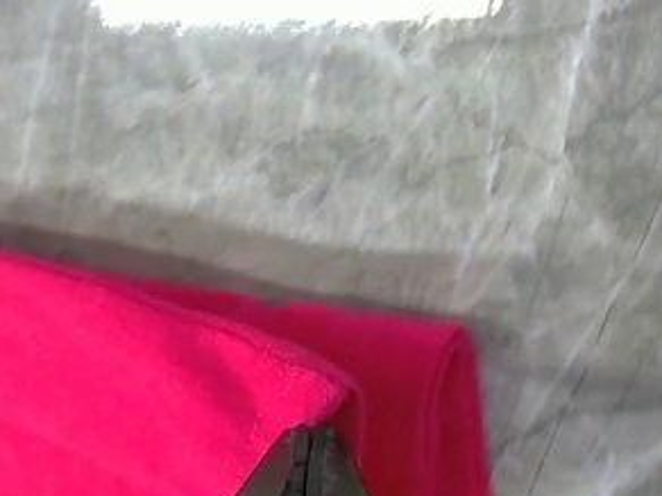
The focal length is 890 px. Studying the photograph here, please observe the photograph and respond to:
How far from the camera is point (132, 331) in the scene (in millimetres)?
196

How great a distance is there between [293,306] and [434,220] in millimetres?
36

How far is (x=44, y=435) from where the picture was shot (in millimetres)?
225

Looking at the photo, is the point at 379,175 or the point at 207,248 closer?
the point at 379,175

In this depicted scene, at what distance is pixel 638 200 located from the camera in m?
0.149

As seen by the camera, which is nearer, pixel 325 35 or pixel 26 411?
pixel 325 35

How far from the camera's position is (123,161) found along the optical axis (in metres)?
0.197

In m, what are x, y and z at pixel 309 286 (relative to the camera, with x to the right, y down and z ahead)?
(-0.004, 0.008, 0.183)

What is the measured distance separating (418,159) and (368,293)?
0.029 meters

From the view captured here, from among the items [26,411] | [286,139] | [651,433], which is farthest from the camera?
[26,411]

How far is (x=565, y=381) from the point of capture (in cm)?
16.2

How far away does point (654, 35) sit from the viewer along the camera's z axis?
143 mm

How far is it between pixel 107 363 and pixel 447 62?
0.103m

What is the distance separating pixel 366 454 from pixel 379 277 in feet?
0.113

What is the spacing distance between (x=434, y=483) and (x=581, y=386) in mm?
34

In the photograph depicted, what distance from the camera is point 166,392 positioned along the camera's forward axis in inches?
7.77

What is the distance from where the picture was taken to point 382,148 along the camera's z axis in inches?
6.64

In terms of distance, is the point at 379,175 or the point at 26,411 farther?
the point at 26,411

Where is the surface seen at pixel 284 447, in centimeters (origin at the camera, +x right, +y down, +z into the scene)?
(-0.7, 3.0, 13.4)

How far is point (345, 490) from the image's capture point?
11.1 cm

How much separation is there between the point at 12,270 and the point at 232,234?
0.193ft

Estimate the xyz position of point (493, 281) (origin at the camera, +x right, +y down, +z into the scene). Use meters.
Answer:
(0.030, 0.006, 0.164)

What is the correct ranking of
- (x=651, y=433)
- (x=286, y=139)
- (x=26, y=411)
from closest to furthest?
(x=651, y=433)
(x=286, y=139)
(x=26, y=411)
